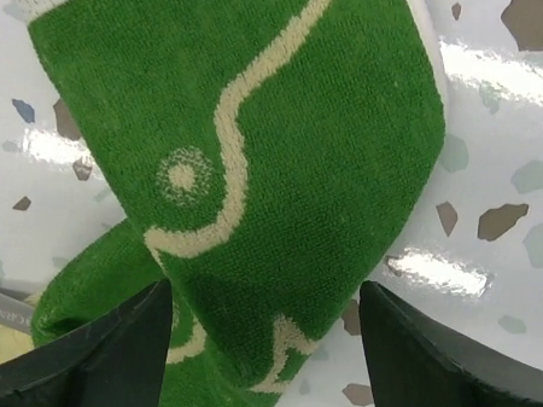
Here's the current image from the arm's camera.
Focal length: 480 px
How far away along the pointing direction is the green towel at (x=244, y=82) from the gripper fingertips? approximately 57 mm
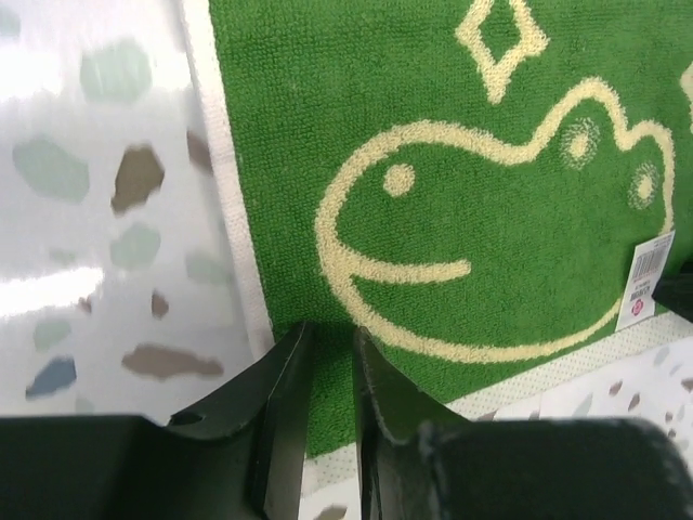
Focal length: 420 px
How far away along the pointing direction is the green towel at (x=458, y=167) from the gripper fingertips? approximately 47 mm
